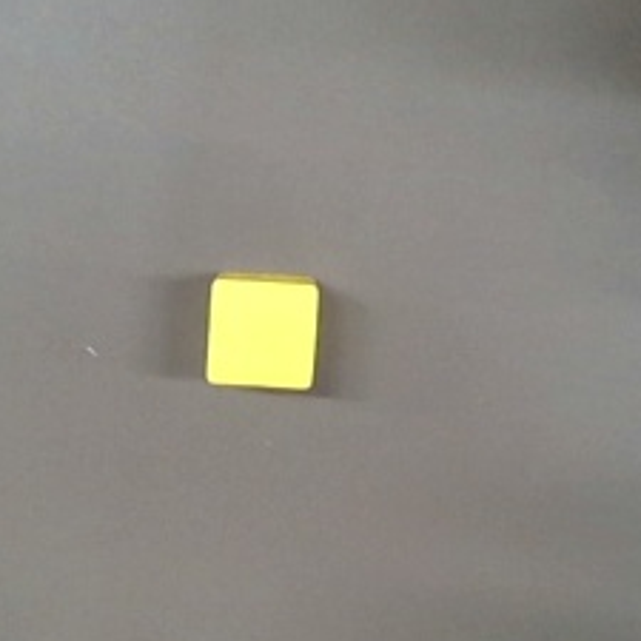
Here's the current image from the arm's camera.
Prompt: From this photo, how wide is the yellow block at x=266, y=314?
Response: Approximately 5.0 centimeters

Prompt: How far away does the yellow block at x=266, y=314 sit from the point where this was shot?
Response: Approximately 51.3 centimeters

